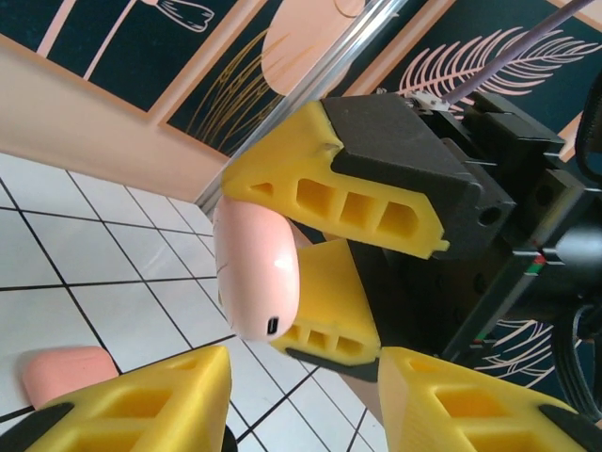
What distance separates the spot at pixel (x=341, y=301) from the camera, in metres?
about 0.146 m
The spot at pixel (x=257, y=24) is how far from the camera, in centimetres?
about 58.1 cm
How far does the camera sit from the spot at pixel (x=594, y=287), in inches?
about 5.0 in
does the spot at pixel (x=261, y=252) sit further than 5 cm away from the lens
yes
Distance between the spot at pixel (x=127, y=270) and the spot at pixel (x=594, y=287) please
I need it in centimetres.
about 41.8 cm
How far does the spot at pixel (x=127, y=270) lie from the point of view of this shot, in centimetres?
about 42.0 cm
